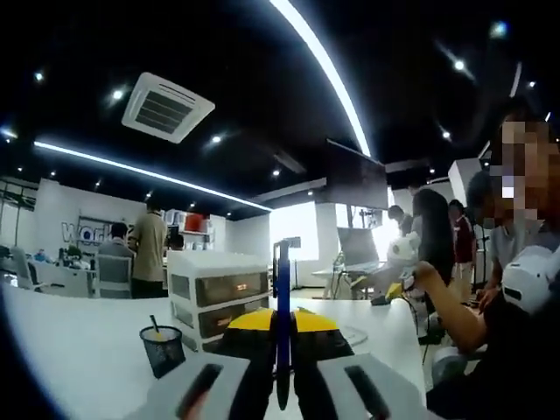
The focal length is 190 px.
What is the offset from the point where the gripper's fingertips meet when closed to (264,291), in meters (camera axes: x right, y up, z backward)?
(-0.046, -0.130, -0.335)

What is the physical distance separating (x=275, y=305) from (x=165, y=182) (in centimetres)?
430.1

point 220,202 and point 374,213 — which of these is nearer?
point 374,213

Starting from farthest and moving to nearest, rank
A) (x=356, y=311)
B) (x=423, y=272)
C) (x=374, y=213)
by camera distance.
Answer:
(x=374, y=213)
(x=356, y=311)
(x=423, y=272)

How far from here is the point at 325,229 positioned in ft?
16.66

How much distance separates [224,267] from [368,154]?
9.633 ft

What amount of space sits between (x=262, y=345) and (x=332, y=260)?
5.01 m

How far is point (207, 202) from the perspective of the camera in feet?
17.17

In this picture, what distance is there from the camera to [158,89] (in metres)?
1.08

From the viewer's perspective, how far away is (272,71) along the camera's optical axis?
5.124 ft

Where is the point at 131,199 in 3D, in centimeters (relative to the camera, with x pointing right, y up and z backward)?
(-395.6, 61.9, -360.2)

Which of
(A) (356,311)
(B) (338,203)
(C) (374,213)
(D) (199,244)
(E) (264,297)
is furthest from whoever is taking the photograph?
(D) (199,244)

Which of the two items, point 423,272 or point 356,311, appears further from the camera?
point 356,311

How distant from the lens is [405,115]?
6.662ft

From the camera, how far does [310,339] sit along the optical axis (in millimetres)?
73

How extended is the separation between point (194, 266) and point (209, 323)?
11.7 centimetres

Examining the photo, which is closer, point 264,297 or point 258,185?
point 264,297

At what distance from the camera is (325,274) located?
89.07 inches

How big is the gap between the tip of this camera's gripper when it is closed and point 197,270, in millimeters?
244

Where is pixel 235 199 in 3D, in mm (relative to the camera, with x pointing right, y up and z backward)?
(-1262, 630, -4789)

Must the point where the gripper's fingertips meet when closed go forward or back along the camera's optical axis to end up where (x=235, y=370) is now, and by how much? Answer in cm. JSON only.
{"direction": "back", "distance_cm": 7.6}

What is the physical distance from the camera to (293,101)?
2070 mm

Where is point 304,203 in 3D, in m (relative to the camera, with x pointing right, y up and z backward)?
(0.646, 0.576, -5.482)

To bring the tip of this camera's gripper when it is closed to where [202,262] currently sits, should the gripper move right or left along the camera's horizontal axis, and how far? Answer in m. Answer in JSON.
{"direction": "left", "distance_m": 0.162}

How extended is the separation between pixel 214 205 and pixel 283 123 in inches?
147.45

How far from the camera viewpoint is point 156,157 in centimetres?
279.9

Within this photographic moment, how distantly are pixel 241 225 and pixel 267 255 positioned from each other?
1391mm
